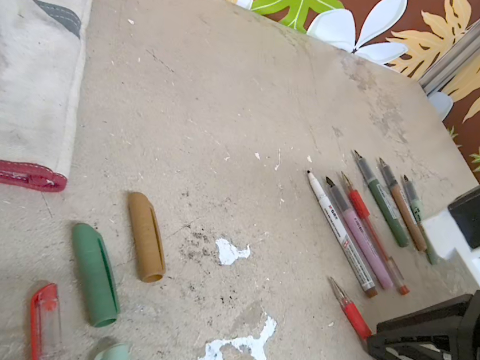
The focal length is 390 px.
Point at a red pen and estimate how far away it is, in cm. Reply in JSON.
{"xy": [353, 193], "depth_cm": 41.3}
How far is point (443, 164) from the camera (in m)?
0.616
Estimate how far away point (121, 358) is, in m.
0.203
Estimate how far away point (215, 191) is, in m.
0.313
